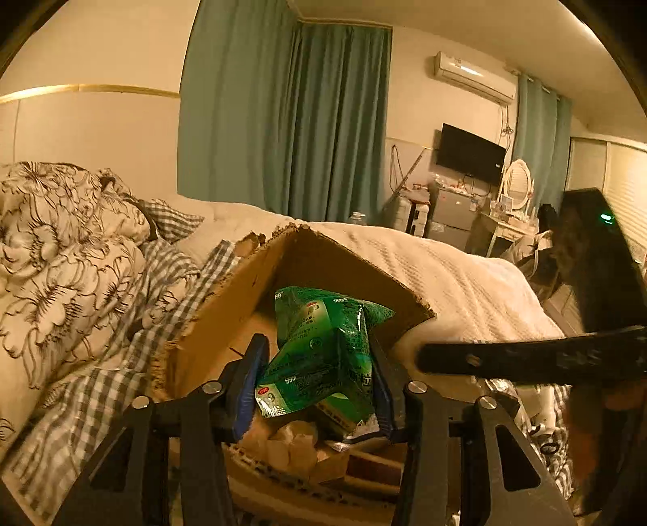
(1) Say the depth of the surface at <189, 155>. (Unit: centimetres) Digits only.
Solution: 92.0
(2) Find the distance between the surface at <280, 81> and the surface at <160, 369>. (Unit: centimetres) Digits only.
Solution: 223.2
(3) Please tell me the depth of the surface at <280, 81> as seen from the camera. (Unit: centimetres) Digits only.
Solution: 157.8
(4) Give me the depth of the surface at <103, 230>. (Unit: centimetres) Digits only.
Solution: 25.9
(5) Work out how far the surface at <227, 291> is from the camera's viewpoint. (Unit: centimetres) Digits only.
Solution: 17.1
